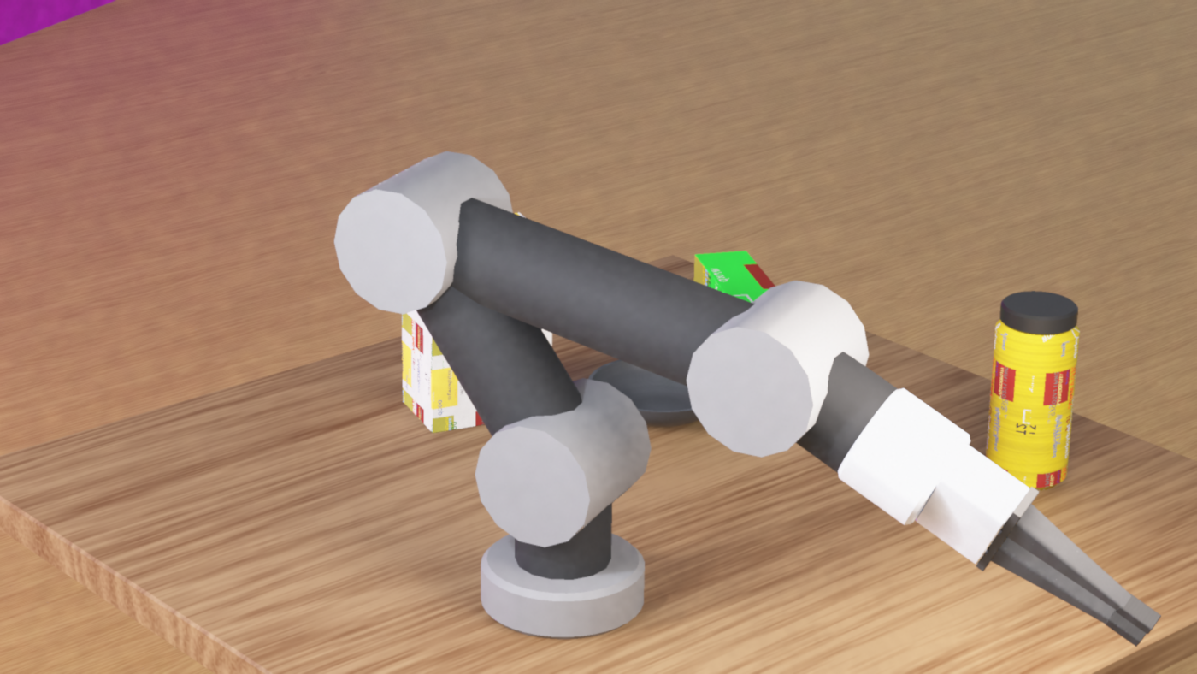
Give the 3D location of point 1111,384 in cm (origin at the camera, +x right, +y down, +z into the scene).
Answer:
(82.5, 7.6, 428.4)

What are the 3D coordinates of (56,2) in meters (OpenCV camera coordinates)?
(-1.260, -0.777, 6.178)

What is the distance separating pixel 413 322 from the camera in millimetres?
2124

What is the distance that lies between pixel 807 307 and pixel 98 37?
463.0cm

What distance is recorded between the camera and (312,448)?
2089 millimetres

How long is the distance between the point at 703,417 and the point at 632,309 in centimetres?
8.5

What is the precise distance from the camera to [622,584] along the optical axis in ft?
5.936

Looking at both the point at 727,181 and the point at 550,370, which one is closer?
the point at 550,370

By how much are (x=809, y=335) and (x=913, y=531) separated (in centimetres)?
35.1

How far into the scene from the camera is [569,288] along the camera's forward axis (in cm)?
172.6

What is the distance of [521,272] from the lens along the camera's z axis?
1.739 metres

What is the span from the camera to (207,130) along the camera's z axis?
5.455m

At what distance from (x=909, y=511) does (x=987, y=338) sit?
2840 millimetres

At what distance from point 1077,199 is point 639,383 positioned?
10.125 ft

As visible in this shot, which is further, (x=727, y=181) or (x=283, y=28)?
(x=283, y=28)

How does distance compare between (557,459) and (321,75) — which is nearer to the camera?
(557,459)

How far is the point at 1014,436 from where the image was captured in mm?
2017

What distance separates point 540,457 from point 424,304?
5.02 inches

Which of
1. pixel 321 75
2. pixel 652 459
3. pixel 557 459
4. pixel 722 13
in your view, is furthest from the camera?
pixel 722 13

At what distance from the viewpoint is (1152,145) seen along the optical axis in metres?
5.459

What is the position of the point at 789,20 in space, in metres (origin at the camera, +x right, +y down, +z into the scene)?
(0.454, -0.750, 6.317)

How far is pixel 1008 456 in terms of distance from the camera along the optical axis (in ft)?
6.644

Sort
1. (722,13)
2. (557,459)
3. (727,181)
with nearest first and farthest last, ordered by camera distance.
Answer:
1. (557,459)
2. (727,181)
3. (722,13)
